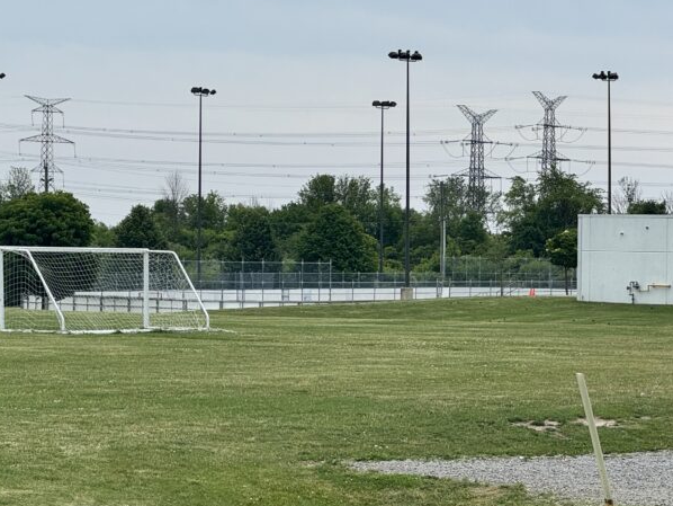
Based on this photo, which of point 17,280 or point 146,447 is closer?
point 146,447

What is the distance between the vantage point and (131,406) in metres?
23.9

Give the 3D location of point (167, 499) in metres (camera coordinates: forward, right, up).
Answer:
(16.78, -1.94, -2.82)

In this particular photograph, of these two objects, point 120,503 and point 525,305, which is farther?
point 525,305

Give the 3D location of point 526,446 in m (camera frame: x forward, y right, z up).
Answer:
(20.92, 2.68, -2.74)

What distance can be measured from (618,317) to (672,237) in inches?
344

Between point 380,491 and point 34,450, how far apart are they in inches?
180

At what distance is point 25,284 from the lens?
6270 cm

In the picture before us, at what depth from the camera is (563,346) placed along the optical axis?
4161cm

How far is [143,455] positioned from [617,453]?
6550 mm

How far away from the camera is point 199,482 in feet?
57.9

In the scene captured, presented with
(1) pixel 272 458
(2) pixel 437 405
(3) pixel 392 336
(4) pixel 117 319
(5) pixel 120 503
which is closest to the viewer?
(5) pixel 120 503

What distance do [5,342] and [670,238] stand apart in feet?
141

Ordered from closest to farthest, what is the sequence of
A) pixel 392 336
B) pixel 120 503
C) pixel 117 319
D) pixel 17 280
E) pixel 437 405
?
pixel 120 503 < pixel 437 405 < pixel 392 336 < pixel 117 319 < pixel 17 280

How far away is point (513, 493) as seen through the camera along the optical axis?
58.0 feet

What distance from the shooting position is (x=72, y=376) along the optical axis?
92.7ft

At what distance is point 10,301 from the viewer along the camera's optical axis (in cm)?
7029

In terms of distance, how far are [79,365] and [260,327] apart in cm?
2027

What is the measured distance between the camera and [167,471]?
18.1m

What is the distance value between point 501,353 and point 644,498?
2074 cm

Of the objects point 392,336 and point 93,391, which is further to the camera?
point 392,336

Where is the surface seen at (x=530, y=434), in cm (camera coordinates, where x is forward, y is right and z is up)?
(2186, 287, -268)

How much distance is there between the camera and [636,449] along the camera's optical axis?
20.9m
